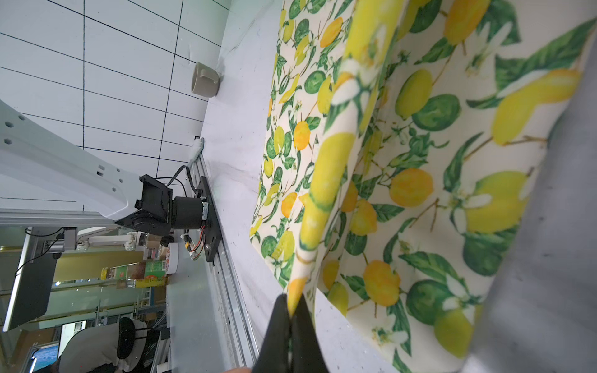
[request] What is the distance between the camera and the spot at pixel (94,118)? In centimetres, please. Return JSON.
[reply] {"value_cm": 52.1}
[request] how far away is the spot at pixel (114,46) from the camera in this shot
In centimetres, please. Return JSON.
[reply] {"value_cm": 47.5}
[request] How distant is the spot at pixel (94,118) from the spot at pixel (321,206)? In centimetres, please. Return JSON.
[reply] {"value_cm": 69.2}
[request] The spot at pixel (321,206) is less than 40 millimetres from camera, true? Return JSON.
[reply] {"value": false}
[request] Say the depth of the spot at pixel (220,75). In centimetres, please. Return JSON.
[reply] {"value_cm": 49.9}
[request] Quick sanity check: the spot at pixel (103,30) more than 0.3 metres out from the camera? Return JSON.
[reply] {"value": true}
